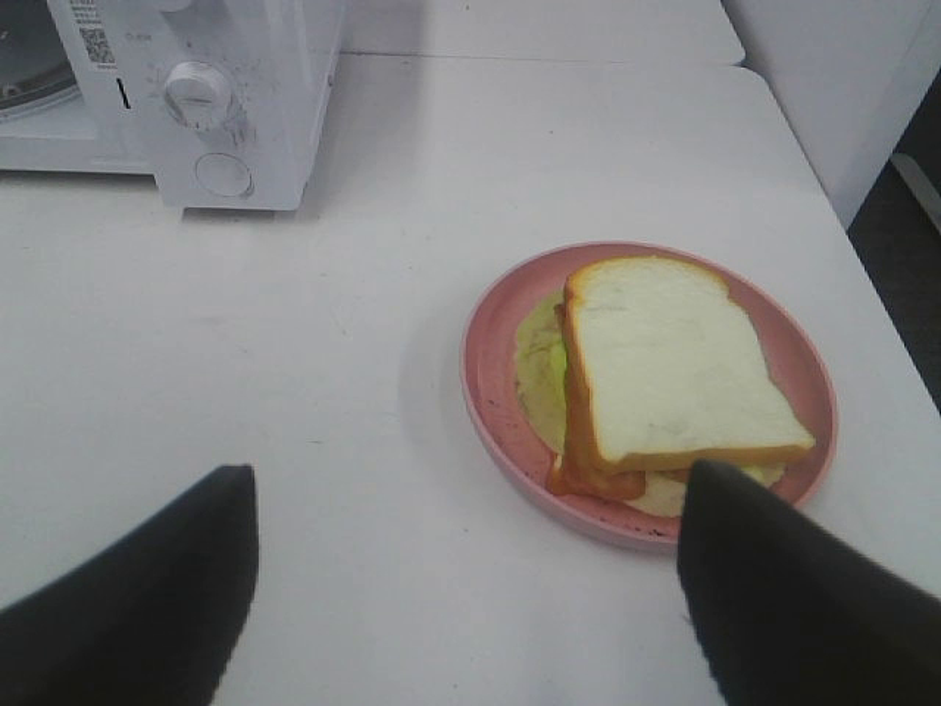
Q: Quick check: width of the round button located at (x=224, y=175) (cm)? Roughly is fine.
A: about 3 cm
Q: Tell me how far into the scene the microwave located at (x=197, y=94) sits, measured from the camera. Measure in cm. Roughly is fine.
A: about 43 cm
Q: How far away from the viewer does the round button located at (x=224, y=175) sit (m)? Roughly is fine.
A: about 0.49 m
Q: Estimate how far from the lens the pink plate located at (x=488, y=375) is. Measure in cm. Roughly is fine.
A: about 43 cm
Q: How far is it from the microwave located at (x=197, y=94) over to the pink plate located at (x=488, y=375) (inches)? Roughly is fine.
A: about 9 in
